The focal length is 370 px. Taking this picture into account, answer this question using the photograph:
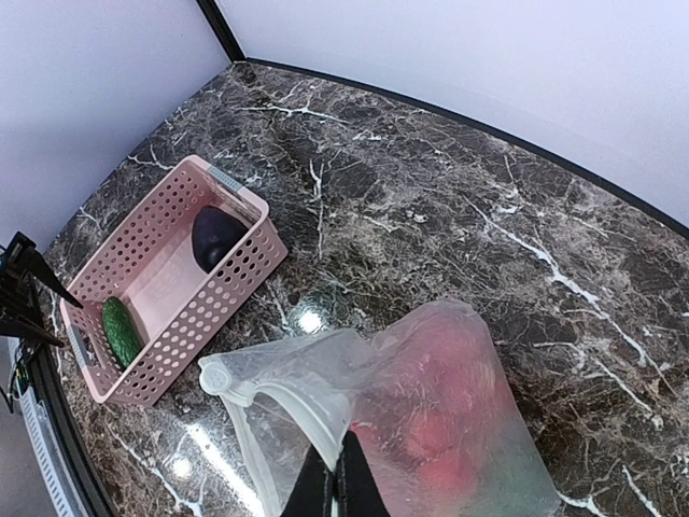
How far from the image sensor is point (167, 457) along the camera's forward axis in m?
0.359

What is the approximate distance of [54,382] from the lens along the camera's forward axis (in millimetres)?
466

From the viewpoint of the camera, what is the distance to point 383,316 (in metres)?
0.376

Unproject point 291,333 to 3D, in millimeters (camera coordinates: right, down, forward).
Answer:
(-48, 81, 398)

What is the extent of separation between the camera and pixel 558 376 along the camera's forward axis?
0.957 feet

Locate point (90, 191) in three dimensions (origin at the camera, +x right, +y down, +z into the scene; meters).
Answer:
(-0.573, -0.160, 0.728)

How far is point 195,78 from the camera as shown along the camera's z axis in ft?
2.592

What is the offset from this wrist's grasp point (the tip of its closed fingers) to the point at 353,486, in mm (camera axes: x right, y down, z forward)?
(4, -5, -27)

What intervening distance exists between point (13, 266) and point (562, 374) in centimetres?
52.7

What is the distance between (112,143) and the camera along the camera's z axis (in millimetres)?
718

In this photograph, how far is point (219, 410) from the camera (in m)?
0.373

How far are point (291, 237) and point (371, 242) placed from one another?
0.105m

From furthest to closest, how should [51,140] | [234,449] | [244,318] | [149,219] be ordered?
[51,140]
[149,219]
[244,318]
[234,449]

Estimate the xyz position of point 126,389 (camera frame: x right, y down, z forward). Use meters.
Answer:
(-0.225, 0.141, 0.339)

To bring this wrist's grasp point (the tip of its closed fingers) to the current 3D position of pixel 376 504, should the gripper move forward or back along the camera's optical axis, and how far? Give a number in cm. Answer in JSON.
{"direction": "back", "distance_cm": 3.2}

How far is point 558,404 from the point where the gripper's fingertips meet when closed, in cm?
28.9

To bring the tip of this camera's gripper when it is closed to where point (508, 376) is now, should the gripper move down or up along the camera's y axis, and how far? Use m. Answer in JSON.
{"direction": "down", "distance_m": 0.058}

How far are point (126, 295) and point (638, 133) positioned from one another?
2.347ft

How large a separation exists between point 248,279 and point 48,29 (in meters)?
0.682

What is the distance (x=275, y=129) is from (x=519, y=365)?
1.652 feet

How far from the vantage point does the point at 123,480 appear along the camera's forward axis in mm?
354

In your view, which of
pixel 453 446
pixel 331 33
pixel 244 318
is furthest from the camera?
pixel 331 33

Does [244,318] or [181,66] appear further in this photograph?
[181,66]

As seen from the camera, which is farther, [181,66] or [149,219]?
[181,66]

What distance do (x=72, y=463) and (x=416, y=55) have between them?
78.2cm

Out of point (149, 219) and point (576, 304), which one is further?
point (149, 219)

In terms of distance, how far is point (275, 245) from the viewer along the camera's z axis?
41.8 centimetres
